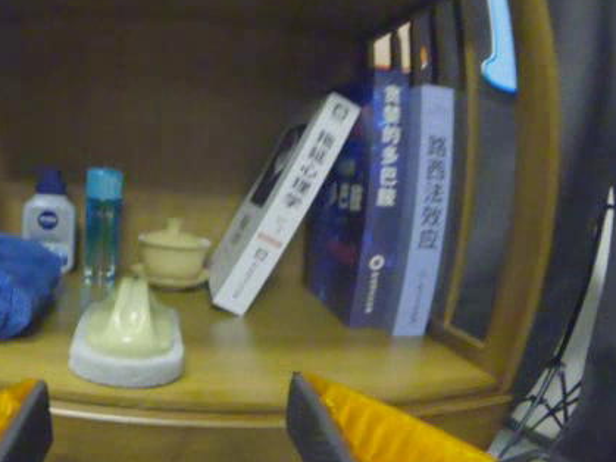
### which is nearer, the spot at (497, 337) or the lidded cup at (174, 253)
The spot at (497, 337)

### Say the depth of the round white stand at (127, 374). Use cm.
Approximately 26.4 cm

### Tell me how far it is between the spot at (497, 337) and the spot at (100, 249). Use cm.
Approximately 40.1 cm

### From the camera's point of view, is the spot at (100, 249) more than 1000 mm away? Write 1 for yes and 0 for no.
0

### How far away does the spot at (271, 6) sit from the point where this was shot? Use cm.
Approximately 49.3 cm

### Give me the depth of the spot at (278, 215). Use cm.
Approximately 44.3 cm

